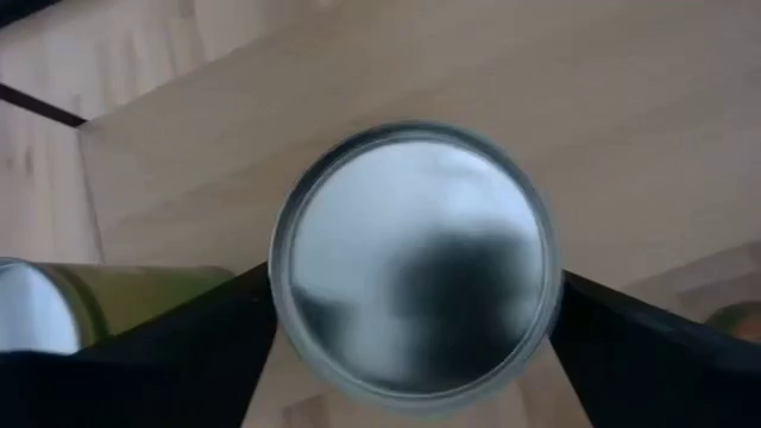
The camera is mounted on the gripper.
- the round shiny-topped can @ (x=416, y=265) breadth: 0.067 m
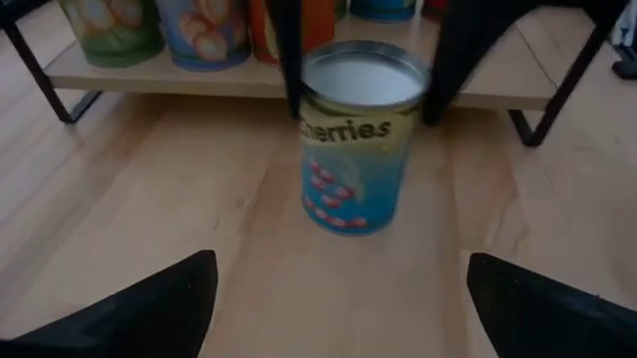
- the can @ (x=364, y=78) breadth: 0.058 m
